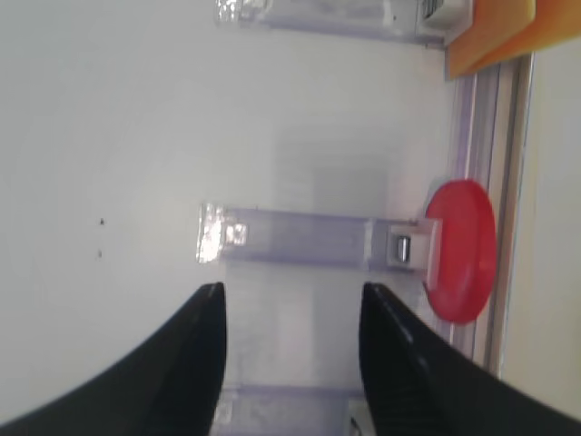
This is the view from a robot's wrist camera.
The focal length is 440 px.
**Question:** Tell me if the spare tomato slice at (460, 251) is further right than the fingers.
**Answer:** yes

